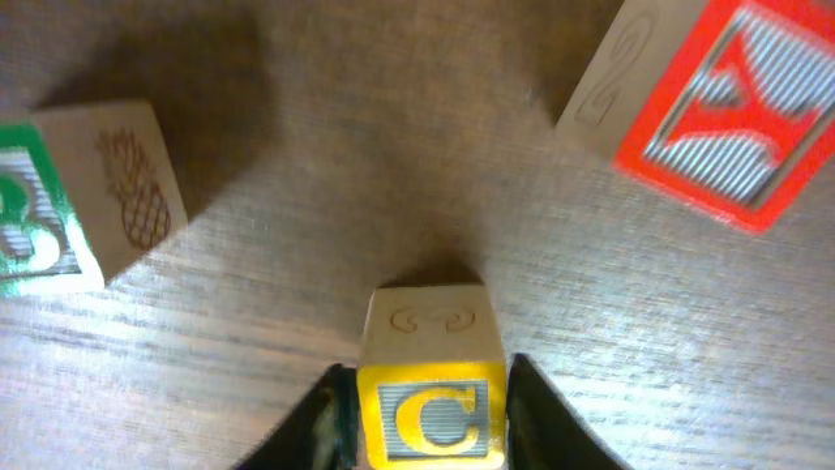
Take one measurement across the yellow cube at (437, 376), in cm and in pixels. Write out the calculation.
Actual size ≈ 2.9 cm
Opposite edges: (358, 378), (505, 376)
Size in the image = √((505 - 358)² + (378 - 376)²) = 147 px
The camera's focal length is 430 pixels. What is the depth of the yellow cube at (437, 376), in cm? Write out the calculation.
Depth = focal length × actual size / size in the image = 430 × 2.9 / 147 = 8.5 cm
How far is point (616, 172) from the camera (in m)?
0.097
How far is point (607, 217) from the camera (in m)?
0.101
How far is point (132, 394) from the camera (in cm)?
12.7
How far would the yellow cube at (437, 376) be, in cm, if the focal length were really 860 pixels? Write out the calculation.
Depth = focal length × actual size / size in the image = 860 × 2.9 / 147 = 17.0 cm
